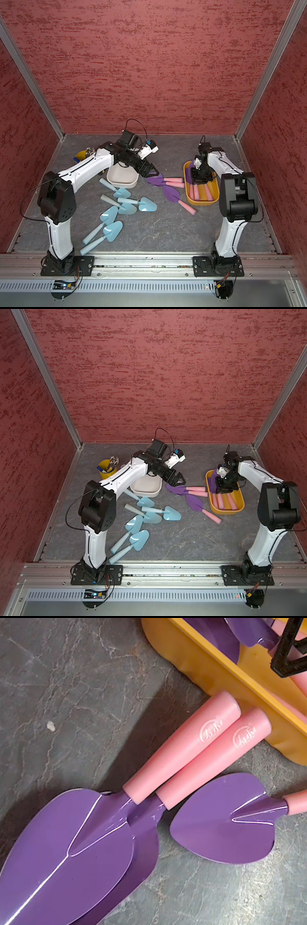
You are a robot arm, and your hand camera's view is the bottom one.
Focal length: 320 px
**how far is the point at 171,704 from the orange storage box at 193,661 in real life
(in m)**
0.043

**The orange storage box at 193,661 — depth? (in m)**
0.255

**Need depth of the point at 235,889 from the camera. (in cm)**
26.4

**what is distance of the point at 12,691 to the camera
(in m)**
0.256

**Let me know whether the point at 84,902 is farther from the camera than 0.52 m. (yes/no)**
no

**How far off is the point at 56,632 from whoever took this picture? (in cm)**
27.2

